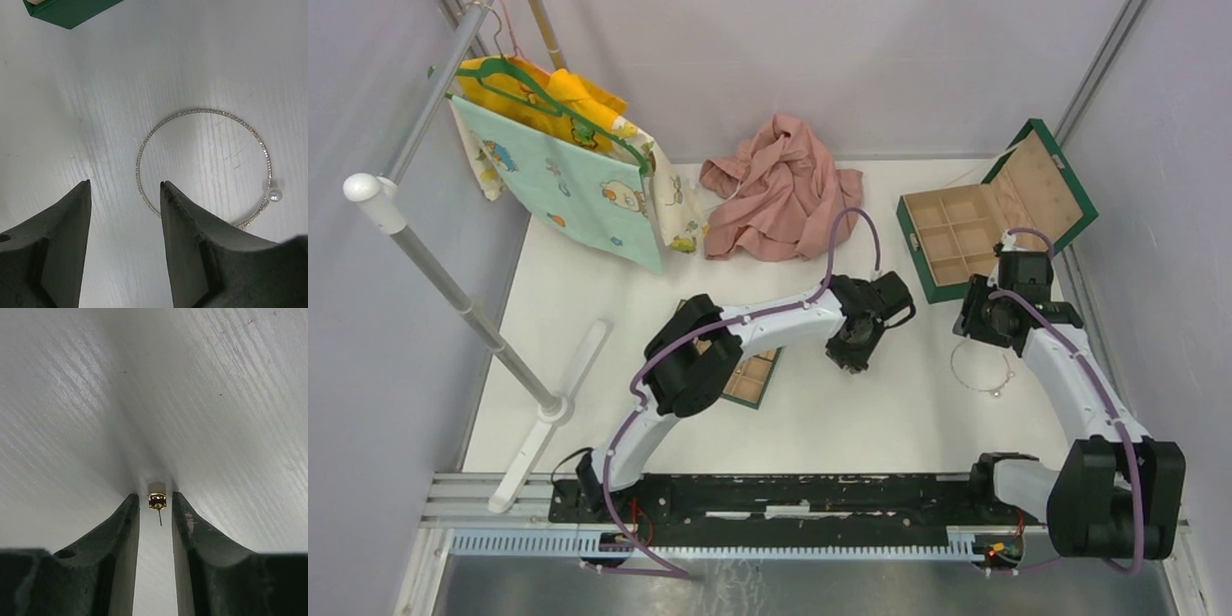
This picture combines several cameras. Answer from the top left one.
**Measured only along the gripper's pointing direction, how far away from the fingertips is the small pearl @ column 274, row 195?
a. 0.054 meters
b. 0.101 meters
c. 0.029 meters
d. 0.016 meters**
c

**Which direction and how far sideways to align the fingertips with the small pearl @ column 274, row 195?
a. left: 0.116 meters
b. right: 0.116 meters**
b

